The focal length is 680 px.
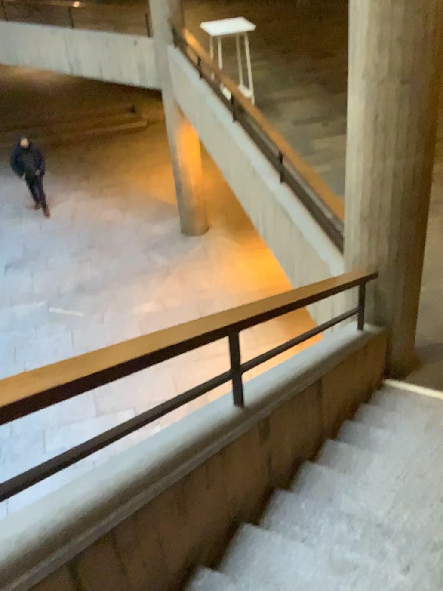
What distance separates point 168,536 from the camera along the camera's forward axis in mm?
2136

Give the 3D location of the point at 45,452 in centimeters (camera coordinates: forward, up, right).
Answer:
(171, -39, -43)

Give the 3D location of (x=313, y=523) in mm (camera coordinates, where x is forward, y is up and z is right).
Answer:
(2731, -918, 371)

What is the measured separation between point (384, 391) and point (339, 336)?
101 centimetres

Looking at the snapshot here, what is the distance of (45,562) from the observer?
1606mm

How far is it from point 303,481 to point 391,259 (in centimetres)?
180

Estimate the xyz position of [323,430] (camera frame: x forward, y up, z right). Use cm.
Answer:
(353, -70, 53)

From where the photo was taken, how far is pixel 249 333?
2756mm

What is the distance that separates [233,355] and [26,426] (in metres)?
1.05

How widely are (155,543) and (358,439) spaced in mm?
1879

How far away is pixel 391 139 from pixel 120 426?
2.57m

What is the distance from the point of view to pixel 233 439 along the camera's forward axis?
2488 millimetres

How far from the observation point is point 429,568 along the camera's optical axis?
8.17ft

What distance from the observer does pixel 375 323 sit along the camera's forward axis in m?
4.46

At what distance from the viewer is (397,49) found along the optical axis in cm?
366

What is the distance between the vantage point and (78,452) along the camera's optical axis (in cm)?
181

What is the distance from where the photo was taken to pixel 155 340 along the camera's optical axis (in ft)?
6.62
